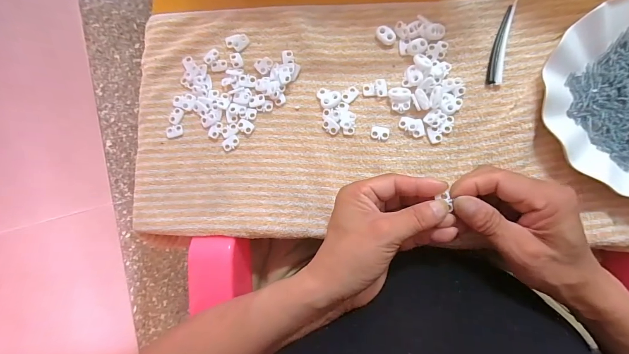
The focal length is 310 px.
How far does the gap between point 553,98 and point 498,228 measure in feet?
0.483

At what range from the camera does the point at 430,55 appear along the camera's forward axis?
12.50 inches

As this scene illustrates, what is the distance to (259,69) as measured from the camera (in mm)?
333

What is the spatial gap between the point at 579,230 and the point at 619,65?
0.185 metres

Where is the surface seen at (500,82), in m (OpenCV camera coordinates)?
(0.187, -0.095, 0.311)

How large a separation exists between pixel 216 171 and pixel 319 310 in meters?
0.179

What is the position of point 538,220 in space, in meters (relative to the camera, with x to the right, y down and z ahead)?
(0.166, 0.032, 0.230)

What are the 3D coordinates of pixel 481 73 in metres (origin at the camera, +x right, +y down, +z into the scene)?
(0.170, -0.106, 0.316)

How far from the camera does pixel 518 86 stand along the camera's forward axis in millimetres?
311

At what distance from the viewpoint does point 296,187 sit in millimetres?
322

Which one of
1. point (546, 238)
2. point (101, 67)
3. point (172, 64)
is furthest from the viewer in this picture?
point (101, 67)

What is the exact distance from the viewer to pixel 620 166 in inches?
11.18

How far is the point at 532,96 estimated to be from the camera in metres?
0.302

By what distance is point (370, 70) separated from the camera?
328mm

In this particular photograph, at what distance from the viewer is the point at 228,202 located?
0.328 meters

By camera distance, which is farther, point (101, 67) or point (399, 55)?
point (101, 67)

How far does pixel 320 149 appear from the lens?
1.060ft

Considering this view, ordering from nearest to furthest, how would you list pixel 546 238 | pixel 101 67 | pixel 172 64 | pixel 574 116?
1. pixel 546 238
2. pixel 574 116
3. pixel 172 64
4. pixel 101 67

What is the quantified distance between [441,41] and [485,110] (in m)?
0.084

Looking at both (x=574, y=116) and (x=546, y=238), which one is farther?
(x=574, y=116)

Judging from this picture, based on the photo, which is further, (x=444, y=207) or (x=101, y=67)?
(x=101, y=67)

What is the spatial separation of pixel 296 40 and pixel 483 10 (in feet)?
0.649

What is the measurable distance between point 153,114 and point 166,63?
0.059m
